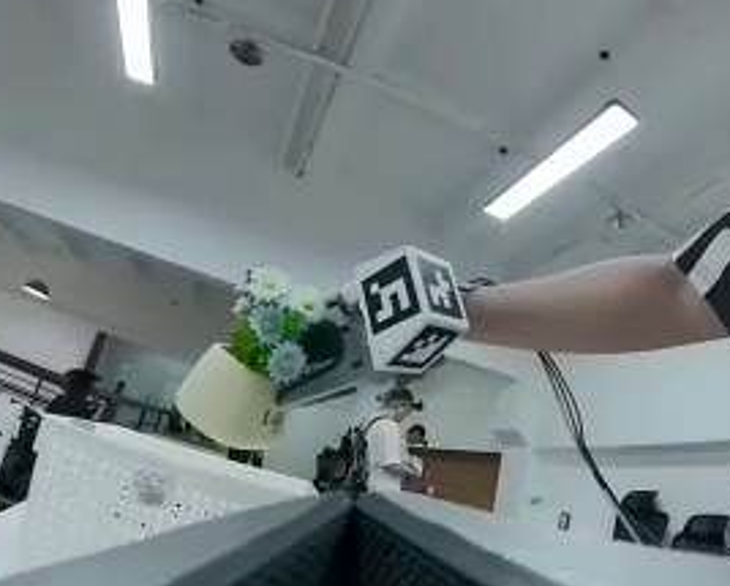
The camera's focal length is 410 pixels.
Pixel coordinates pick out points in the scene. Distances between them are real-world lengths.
* **the point at <704, 472> to the point at <652, 64> straight line:** 2.66 m
* **the point at <704, 472> camera range:** 2.20 m
* **the point at <47, 12>–the point at <426, 164> distance:** 3.51 m
* **measured distance the point at <93, 53> to the point at <478, 293>:** 4.06 m
* **the point at <478, 293> depth:** 0.42 m
* **range to the point at <47, 12>:** 2.51 m
